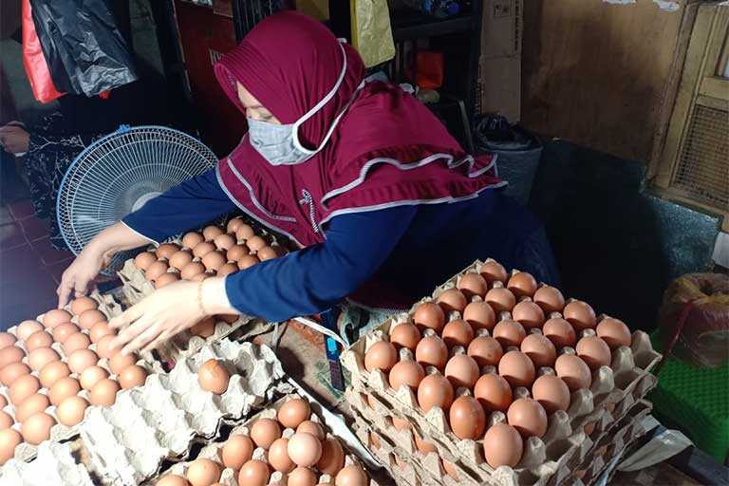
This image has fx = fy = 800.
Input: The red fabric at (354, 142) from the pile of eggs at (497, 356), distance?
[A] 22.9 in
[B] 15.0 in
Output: [B]
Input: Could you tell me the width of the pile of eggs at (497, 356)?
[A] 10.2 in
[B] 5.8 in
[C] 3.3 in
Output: [A]
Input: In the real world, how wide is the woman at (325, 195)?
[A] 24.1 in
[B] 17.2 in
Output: [B]
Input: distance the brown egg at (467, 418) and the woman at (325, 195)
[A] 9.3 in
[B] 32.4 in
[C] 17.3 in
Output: [C]
